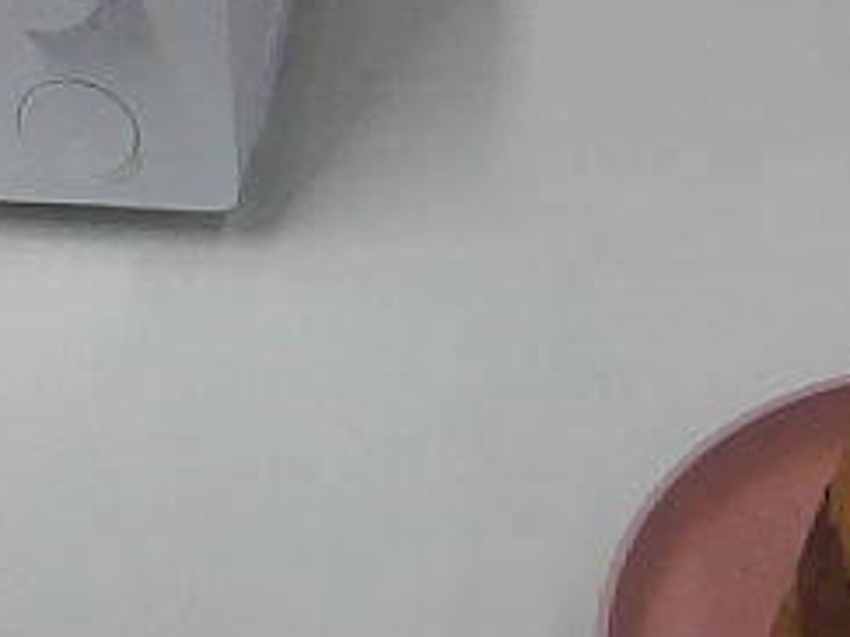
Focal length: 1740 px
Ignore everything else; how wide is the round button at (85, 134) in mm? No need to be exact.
35
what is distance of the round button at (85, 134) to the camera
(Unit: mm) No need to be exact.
511
